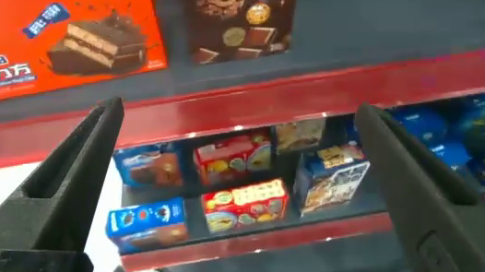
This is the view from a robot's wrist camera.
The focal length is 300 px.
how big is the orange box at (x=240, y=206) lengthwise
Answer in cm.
14.4cm
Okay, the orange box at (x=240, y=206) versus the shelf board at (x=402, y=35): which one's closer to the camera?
the shelf board
